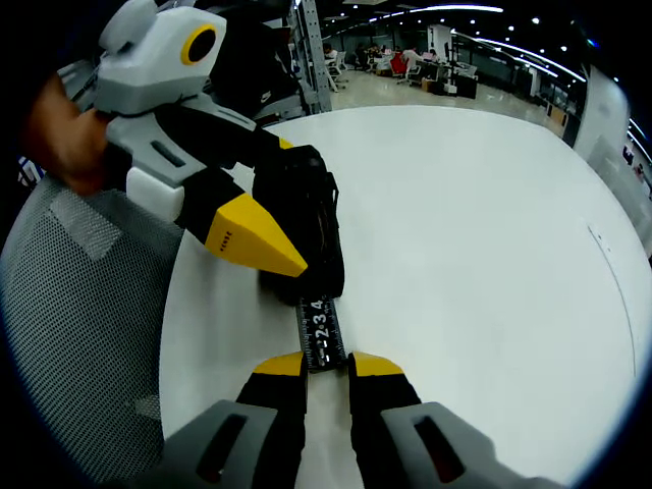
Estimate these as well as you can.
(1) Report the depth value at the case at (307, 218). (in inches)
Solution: 4.3
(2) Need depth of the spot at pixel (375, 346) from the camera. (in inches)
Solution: 5.0
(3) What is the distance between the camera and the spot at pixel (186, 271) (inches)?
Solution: 7.2
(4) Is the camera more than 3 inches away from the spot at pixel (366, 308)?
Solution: Yep.
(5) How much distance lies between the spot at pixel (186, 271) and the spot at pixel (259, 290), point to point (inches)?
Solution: 3.7
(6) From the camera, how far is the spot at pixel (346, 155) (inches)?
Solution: 10.5
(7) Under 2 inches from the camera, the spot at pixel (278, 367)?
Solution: Nope.
